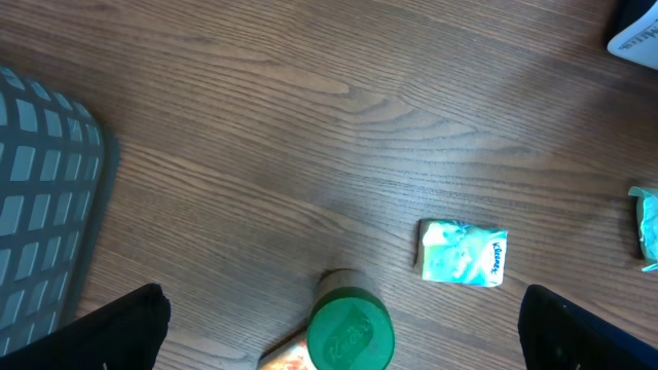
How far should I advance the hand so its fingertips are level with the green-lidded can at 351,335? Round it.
approx. 0.10 meters
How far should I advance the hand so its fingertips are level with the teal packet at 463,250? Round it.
approx. 0.17 meters
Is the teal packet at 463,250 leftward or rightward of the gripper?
right
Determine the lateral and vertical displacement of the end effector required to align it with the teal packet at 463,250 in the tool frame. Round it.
right 0.12 meters / down 0.11 meters
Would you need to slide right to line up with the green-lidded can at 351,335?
yes
